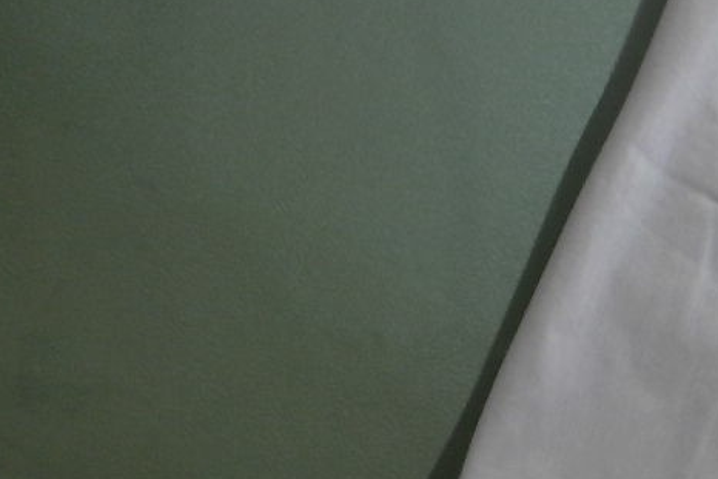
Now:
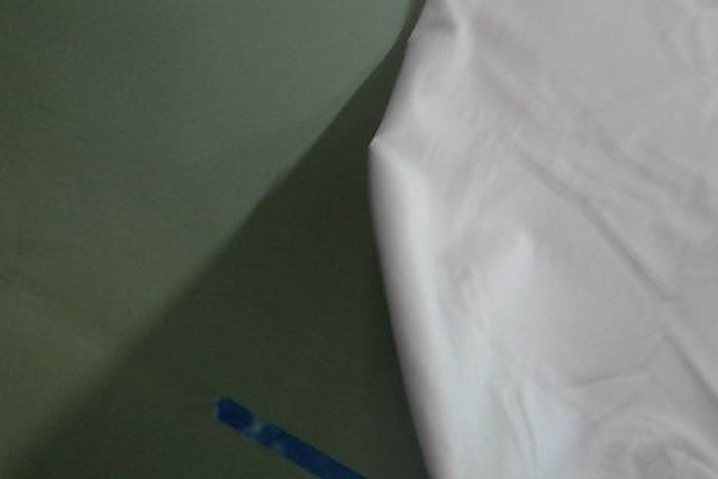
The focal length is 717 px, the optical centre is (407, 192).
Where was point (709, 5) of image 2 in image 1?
out of view
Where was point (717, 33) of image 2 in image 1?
out of view
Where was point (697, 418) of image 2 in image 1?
out of view
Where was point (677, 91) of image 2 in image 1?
out of view
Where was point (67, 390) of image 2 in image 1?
out of view
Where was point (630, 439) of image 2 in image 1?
out of view
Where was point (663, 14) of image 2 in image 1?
out of view
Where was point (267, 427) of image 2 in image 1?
out of view
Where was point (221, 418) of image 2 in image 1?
out of view
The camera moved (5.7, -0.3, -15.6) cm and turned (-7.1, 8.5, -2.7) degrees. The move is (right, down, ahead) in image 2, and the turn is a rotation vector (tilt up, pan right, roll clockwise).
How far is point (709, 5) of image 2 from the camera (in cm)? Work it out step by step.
Match in image 1: out of view, so can't triangulate
Estimated depth ≈ 42.4 cm
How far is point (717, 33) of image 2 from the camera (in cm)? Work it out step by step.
Match in image 1: out of view, so can't triangulate
Estimated depth ≈ 42.5 cm
